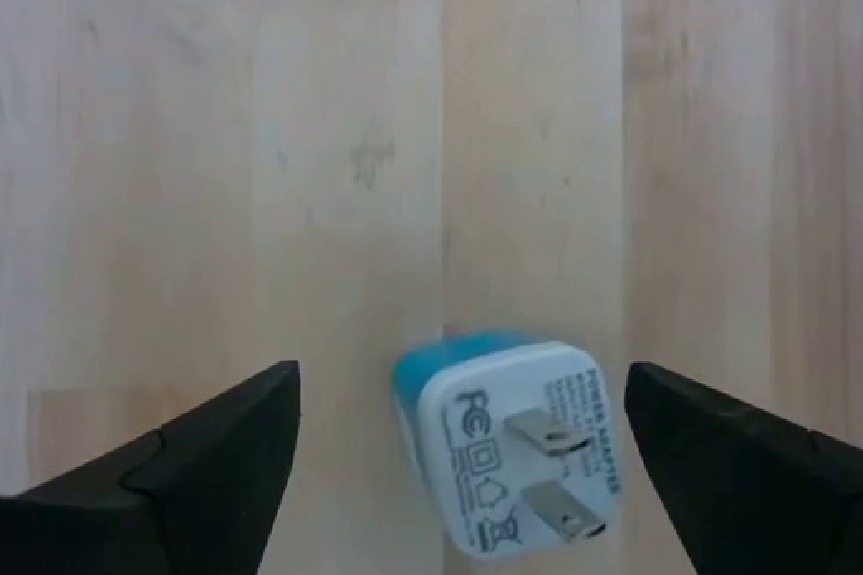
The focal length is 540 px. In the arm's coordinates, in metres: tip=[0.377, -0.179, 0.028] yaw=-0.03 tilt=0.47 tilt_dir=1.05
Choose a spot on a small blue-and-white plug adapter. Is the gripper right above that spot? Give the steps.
Small blue-and-white plug adapter: pixel (511, 439)
Where the gripper would land: (468, 385)
Error right in the image ≈ 0.004 m
Error up in the image ≈ -0.009 m
Image right, in the arm's axes = (cos(yaw), sin(yaw)) = (cos(-0.03), sin(-0.03)) = (1.000, -0.030)
Image up, in the arm's axes = (-sin(yaw), cos(yaw)) = (0.030, 1.000)
Move = error right · image right + error up · image up = 0.004 · (1.000, -0.030) + (-0.009) · (0.030, 1.000) = (0.004, -0.009) m
New position = tip + move = (0.377, -0.179) + (0.004, -0.009) = (0.381, -0.188) m
Distance to move = √(0.004² + (-0.009)²) = 0.010 m
Lined up (within 0.02 m)? 0.010 < 0.02, so yes
